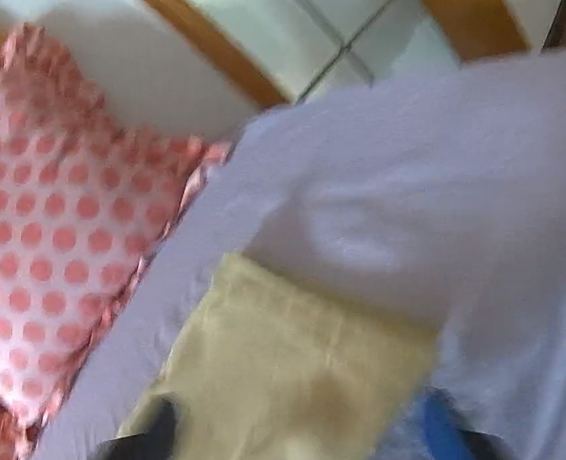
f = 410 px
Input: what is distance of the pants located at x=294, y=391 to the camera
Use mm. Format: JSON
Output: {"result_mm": 171}
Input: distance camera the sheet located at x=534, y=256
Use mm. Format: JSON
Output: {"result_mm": 131}
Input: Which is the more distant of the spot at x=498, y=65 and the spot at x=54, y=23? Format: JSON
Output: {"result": "spot at x=54, y=23"}
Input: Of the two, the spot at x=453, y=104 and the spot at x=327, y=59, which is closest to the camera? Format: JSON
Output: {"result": "spot at x=453, y=104"}
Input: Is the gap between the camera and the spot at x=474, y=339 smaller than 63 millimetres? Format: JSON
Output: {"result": false}
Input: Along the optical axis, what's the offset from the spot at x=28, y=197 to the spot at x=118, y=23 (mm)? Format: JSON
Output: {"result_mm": 194}
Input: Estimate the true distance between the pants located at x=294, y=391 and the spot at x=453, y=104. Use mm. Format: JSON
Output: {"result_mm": 194}
